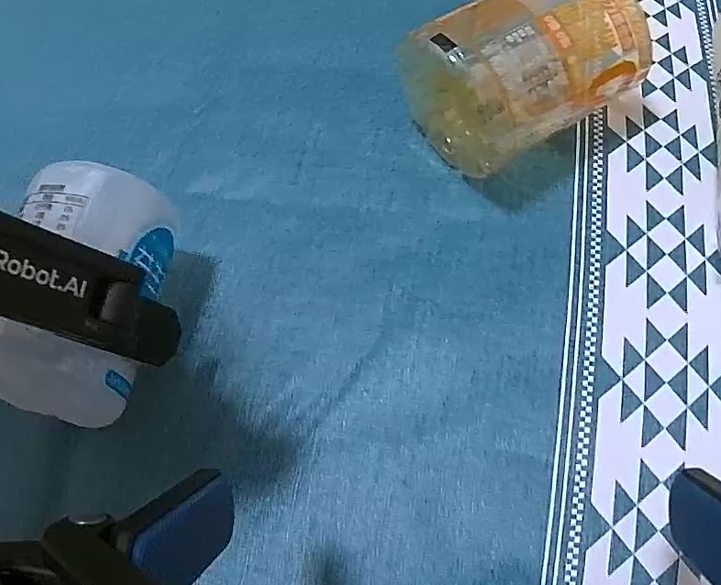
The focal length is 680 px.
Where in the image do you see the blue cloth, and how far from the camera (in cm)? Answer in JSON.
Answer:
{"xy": [343, 191], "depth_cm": 26.1}

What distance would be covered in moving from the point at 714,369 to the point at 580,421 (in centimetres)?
5.1

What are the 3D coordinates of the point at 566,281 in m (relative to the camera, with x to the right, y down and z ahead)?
(0.071, -0.004, 0.229)

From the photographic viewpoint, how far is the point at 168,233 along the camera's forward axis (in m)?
0.223

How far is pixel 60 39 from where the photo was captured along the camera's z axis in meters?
0.345

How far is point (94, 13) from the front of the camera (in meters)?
0.351

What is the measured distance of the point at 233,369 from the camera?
0.235m

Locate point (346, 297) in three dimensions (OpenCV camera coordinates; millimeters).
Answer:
(-5, 2, 240)

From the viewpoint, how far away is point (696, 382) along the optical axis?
205mm

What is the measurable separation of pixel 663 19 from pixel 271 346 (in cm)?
23.1

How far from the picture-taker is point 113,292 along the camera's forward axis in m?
0.159

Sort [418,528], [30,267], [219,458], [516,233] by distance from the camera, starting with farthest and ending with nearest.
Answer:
[516,233] > [219,458] > [418,528] > [30,267]

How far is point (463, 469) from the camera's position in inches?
8.13

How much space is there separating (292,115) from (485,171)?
0.094 meters

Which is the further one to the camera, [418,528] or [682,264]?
[682,264]

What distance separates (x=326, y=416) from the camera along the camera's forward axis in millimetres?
222

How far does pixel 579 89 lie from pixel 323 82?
0.382 ft

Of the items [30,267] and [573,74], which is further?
[573,74]
